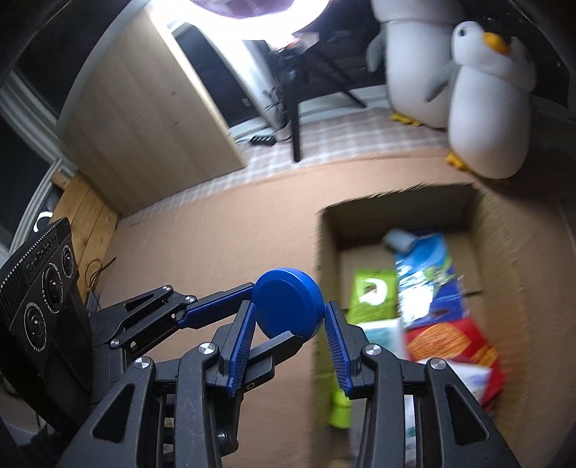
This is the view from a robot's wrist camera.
[request] Is the camera more than 500 mm away from pixel <382, 170>?
A: No B: Yes
[reply] A
[request] Quick one: depth of pixel <141, 126>?
A: 343 mm B: 168 mm
[reply] A
[request] What is the depth value of pixel <399, 247>?
A: 202 mm B: 414 mm C: 141 mm D: 290 mm
[reply] A
[request] Distance from camera: which is greater, pixel <325, 75> or pixel <284, 298>?
A: pixel <325, 75> B: pixel <284, 298>
[reply] A
[request] What's the z-distance of pixel <121, 138> from the camera?
A: 236 mm B: 367 mm C: 570 mm
[reply] B
[request] How far away does pixel <223, 351> sit from the point where this was shot?
A: 129 mm B: 77 mm
[reply] B
